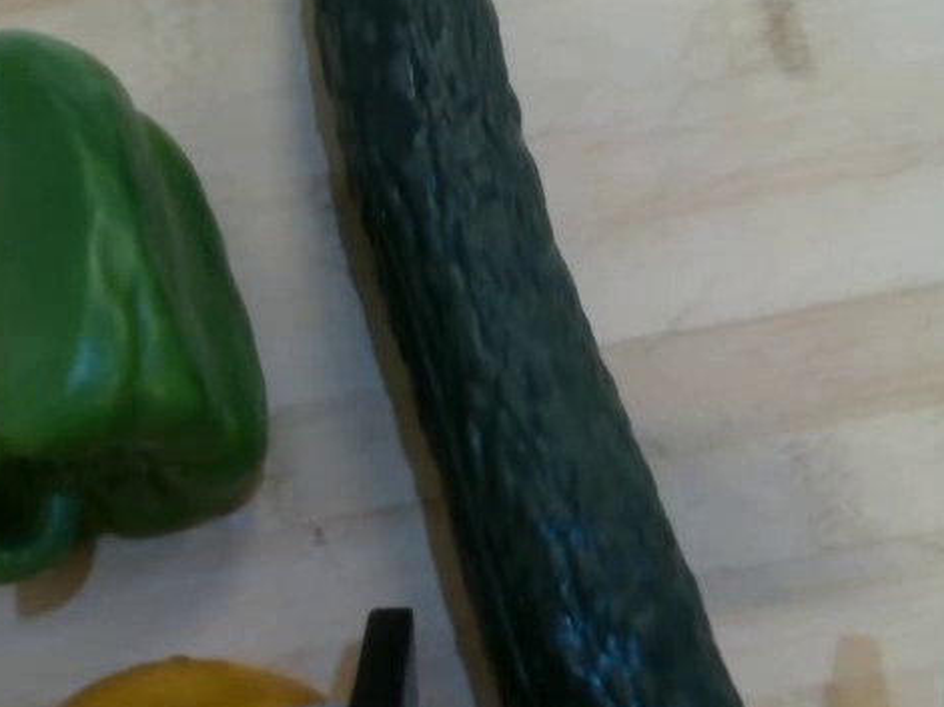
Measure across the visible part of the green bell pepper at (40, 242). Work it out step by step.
True size ~ 9.0 cm
Opposite edges: (40, 35), (40, 571)
Apparent size = 571 - 35 = 536 px
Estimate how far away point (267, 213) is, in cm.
25.8
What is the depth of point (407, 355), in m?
0.227
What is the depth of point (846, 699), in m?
0.234
